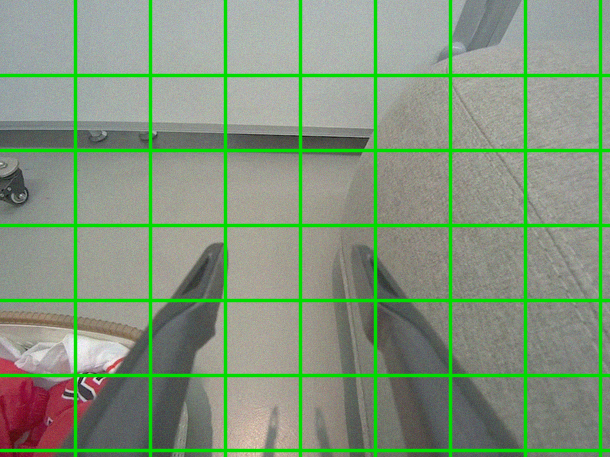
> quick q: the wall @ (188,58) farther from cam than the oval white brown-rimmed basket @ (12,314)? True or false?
true
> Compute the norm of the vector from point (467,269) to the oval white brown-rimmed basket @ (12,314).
14.8 in
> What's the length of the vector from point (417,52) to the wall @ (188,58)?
13.9 in
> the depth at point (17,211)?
20.1 in
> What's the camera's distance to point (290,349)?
16.3 in
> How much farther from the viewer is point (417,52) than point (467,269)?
12.8 in
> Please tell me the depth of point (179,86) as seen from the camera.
20.0 in
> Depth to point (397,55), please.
19.2 in
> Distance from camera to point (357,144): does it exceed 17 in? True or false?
true
